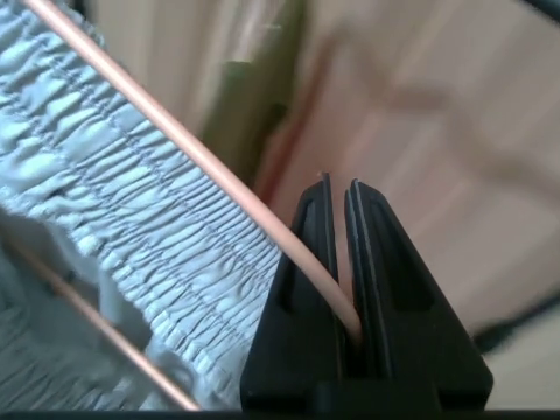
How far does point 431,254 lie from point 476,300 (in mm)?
127

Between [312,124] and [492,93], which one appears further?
[312,124]

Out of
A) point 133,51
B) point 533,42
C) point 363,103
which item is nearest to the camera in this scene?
point 533,42

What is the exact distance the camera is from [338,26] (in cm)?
55.2

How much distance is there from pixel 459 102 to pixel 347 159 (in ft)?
0.697

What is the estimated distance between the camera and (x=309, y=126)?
2.212ft

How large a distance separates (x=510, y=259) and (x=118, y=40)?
33.41 inches

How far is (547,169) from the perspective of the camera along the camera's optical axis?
50.0 centimetres

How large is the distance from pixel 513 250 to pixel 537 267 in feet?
0.159

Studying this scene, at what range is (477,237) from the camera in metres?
0.615

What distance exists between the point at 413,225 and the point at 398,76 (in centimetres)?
26.8

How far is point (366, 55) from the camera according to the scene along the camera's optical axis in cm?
55.1

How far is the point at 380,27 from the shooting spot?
0.519 metres

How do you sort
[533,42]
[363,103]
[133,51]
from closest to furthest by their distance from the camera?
[533,42], [363,103], [133,51]

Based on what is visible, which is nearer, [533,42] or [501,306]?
[533,42]

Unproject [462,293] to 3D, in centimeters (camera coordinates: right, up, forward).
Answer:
(34.8, -15.9, 69.7)

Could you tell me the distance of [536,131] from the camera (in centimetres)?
48.3

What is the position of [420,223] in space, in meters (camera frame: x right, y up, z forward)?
(0.252, -0.024, 0.662)

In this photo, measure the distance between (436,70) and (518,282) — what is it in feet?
1.278

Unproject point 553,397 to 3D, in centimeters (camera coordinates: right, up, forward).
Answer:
(55.3, -37.9, 71.7)

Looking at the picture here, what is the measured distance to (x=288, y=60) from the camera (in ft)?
2.011

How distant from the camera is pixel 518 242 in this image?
0.581 m
